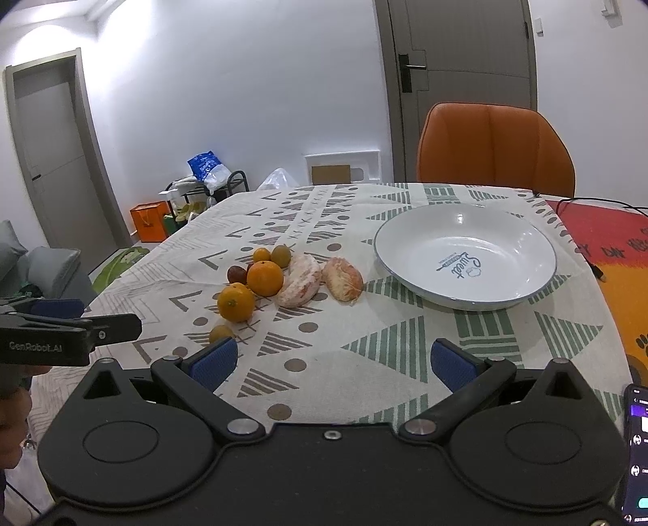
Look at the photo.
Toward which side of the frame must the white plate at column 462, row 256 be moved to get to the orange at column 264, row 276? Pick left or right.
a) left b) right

a) left

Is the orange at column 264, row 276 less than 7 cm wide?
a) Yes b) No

a) Yes

